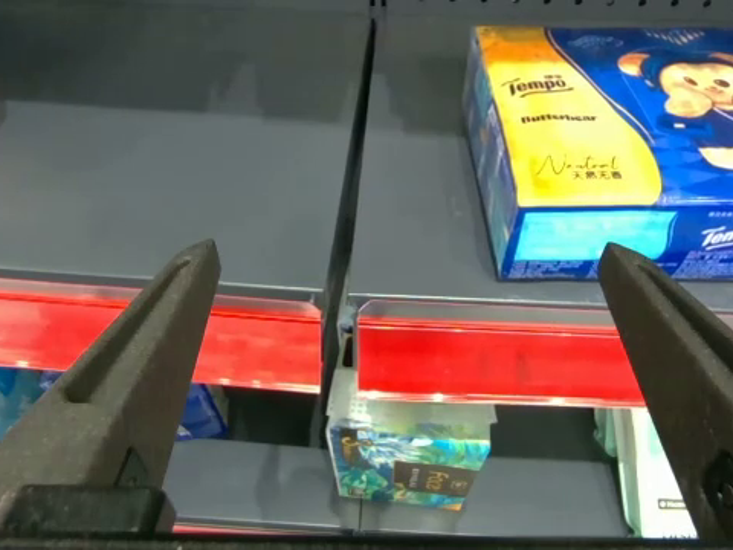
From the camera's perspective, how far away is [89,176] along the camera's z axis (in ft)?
0.90

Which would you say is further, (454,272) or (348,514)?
(348,514)

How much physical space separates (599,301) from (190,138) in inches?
9.40

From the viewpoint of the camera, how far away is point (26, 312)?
0.744ft

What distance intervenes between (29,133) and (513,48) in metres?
0.28

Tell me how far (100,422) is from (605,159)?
0.20 metres

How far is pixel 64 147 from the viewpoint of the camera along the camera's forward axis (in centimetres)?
28.8

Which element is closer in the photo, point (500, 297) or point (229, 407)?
point (500, 297)

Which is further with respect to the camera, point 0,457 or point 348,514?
point 348,514

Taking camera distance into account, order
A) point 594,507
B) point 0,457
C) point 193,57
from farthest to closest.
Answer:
point 594,507, point 193,57, point 0,457

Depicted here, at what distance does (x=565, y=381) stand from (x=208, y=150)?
0.23m

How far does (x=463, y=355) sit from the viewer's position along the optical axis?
0.725 ft

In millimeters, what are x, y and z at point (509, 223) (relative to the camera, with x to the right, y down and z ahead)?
(59, -21, 207)

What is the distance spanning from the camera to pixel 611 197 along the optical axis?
7.47 inches

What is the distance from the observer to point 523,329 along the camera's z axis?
0.21 m

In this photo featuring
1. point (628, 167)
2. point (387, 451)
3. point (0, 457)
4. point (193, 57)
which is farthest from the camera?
point (387, 451)

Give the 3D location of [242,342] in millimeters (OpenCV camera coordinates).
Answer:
(-56, 31, 225)

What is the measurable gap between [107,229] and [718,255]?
0.921 feet

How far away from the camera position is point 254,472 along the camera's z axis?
593 mm

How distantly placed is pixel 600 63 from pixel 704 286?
0.391 ft

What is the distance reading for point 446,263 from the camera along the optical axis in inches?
9.26

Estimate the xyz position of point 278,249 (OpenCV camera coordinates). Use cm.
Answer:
(-4.2, -1.2, 23.9)

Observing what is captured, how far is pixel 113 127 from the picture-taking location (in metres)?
0.30
